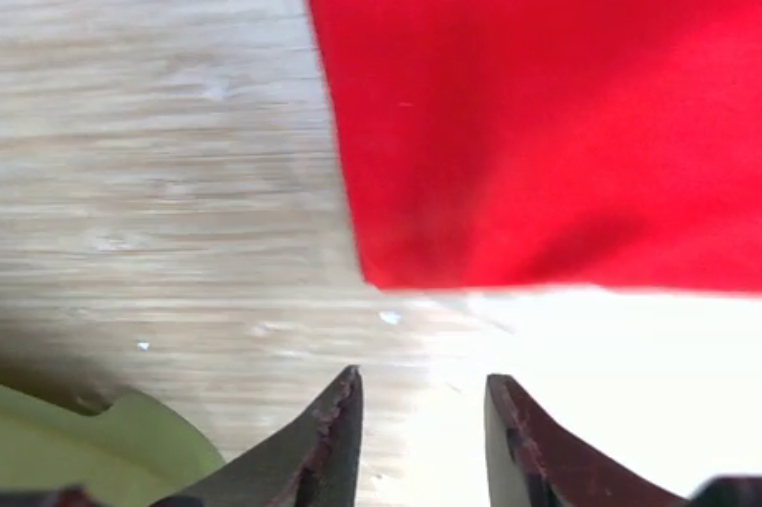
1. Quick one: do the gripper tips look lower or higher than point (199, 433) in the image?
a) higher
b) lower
a) higher
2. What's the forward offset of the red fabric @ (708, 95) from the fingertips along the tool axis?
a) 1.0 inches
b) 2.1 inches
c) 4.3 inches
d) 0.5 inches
a) 1.0 inches
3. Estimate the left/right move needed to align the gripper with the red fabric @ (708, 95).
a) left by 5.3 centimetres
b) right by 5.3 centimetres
b) right by 5.3 centimetres
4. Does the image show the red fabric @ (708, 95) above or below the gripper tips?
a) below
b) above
b) above
